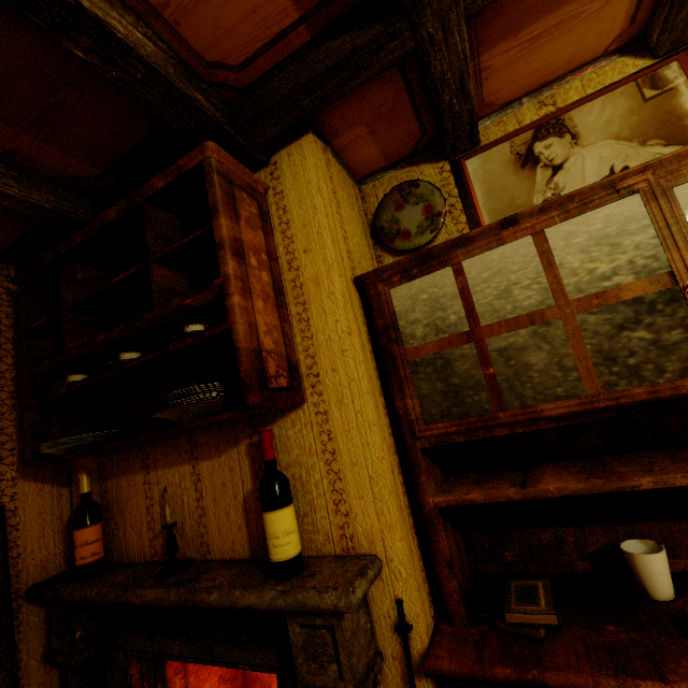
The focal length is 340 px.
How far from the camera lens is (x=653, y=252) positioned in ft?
3.07

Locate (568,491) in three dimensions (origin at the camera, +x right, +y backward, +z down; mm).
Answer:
(663, -1018, 437)

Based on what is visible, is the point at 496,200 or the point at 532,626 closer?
the point at 532,626

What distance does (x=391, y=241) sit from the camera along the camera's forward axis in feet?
5.85

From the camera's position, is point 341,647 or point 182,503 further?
point 182,503

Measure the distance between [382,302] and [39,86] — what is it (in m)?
1.34

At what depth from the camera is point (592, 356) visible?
986mm

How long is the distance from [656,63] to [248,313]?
189cm

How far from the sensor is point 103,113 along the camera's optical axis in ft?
4.09

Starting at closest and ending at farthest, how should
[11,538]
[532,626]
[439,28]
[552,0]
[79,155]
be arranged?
1. [532,626]
2. [439,28]
3. [552,0]
4. [79,155]
5. [11,538]

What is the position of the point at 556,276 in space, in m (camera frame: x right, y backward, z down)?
(0.64, -1.04, -0.20)

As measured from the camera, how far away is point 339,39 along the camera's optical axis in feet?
3.68

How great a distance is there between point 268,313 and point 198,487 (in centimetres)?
86

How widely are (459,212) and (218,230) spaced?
115 cm

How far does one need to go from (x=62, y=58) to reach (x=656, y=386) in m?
1.96

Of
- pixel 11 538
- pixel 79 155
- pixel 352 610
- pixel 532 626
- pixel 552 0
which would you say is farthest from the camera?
pixel 11 538

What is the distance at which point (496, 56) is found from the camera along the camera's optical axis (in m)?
1.36

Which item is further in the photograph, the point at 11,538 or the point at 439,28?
the point at 11,538

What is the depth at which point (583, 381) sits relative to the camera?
991mm

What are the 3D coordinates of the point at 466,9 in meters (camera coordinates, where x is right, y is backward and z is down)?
(0.38, -1.06, -1.03)

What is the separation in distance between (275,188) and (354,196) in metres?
0.47

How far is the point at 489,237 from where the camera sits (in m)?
1.14

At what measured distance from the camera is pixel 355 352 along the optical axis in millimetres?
1236
